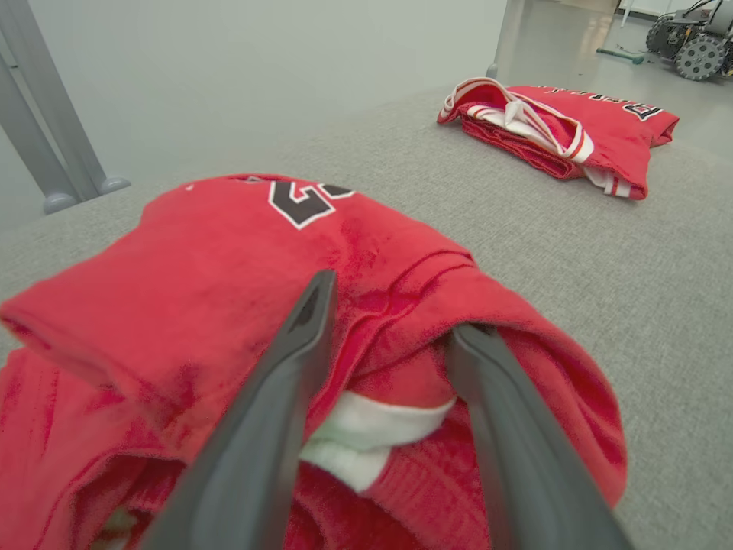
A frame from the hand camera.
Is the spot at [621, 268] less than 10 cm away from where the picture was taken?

no

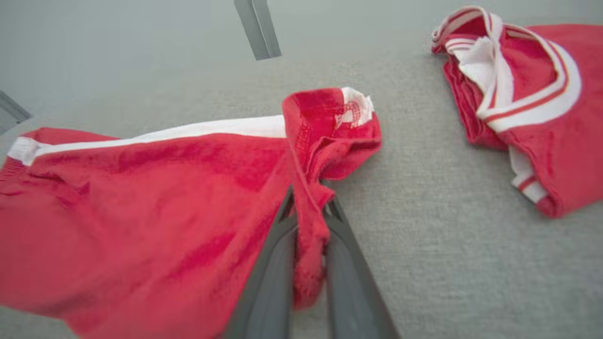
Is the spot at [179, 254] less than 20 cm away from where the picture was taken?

yes

